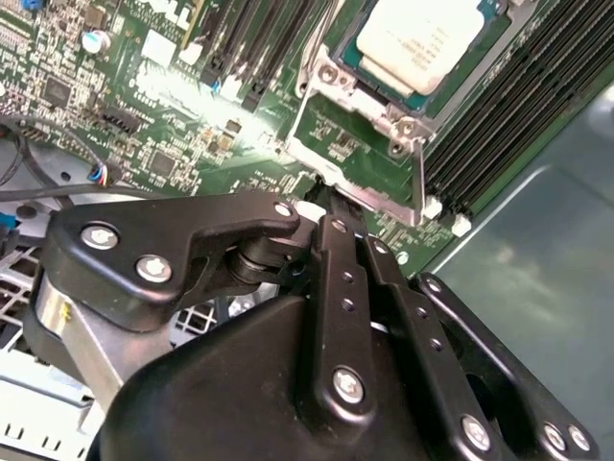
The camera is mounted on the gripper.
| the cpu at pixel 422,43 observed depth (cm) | 16.4 |
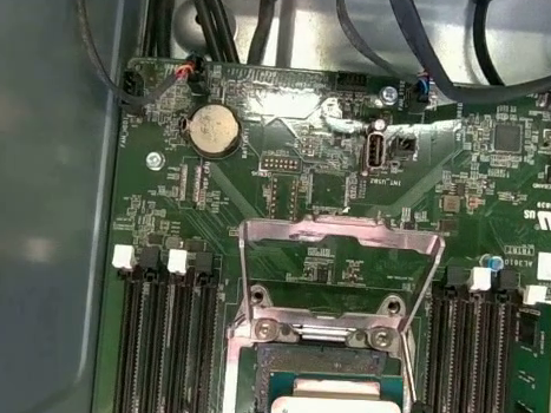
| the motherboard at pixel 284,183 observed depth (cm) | 19.5 |
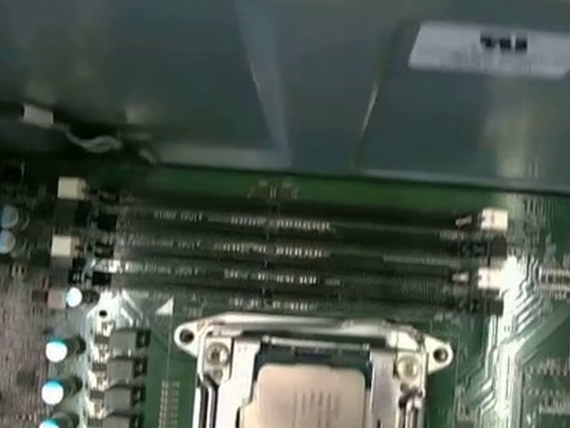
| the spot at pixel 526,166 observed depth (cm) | 17.6 |
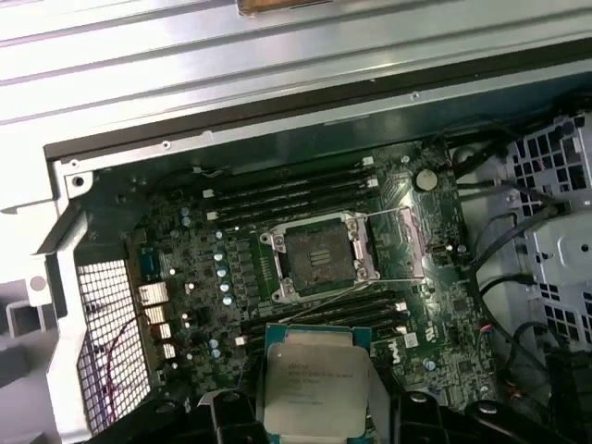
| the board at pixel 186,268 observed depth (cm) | 34.3 |
